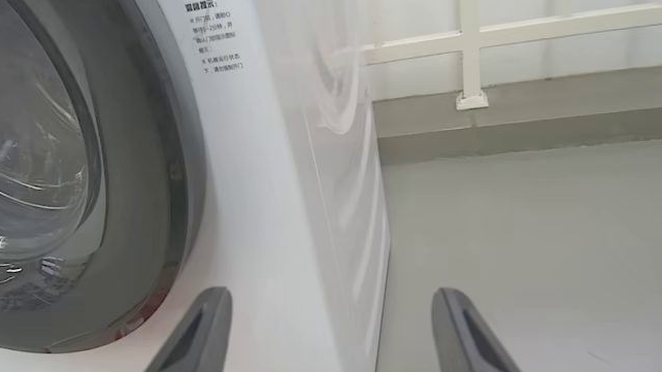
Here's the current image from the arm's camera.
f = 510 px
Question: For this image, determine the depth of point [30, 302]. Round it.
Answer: Around 47 centimetres.

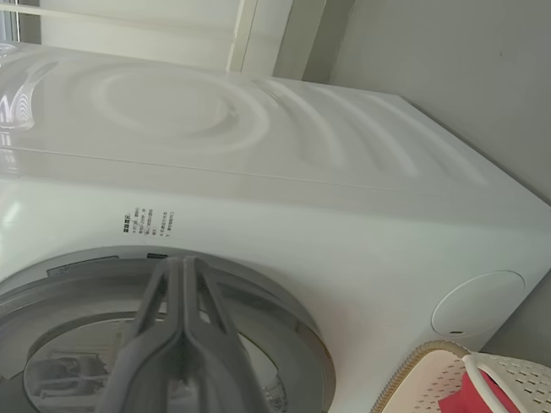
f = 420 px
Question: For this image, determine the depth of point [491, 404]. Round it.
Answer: Around 41 centimetres.

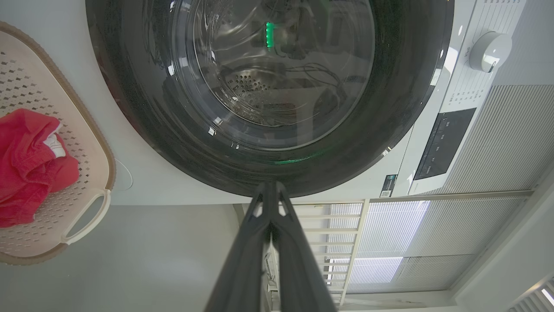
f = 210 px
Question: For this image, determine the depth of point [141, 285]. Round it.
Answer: Around 69 centimetres.

